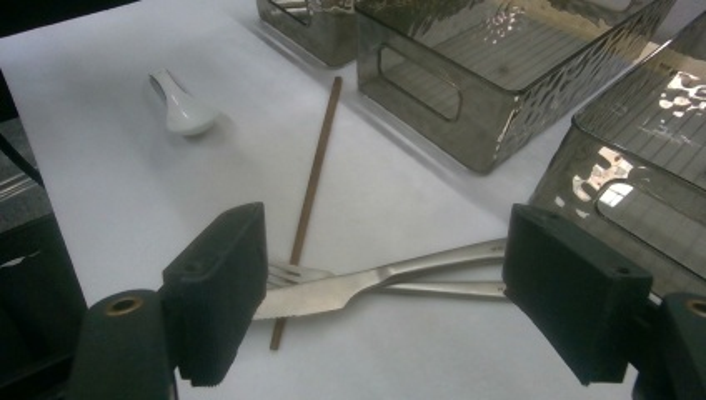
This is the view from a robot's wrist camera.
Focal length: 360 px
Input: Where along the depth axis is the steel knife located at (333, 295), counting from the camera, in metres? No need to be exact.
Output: Estimated at 0.20 m.
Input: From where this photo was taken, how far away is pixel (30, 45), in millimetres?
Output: Pixel (30, 45) sits about 403 mm away.
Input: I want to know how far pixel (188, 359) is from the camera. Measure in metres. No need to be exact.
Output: Somewhere near 0.07 m.
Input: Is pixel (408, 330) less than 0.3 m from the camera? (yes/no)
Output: Yes
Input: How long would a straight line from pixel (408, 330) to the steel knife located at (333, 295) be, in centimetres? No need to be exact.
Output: Around 5 cm.
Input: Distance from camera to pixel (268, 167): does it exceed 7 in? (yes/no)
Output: Yes
